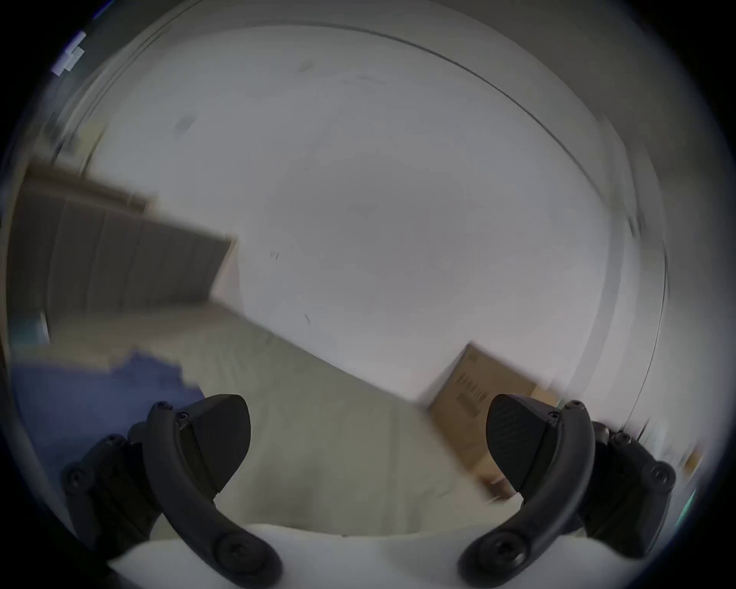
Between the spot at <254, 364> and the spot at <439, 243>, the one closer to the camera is the spot at <254, 364>.
